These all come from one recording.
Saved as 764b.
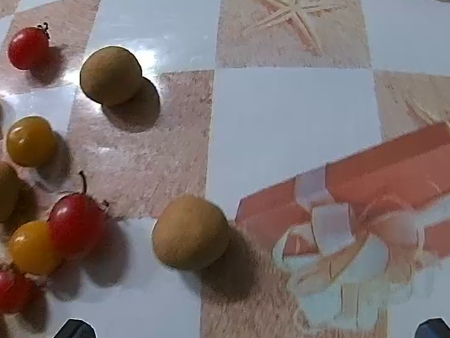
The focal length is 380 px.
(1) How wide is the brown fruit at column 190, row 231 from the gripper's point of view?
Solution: 2.4 cm
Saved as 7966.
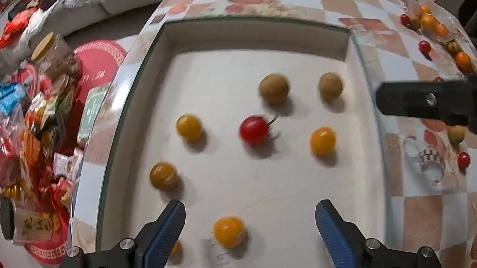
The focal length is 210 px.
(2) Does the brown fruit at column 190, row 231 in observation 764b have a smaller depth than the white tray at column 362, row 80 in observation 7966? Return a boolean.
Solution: True
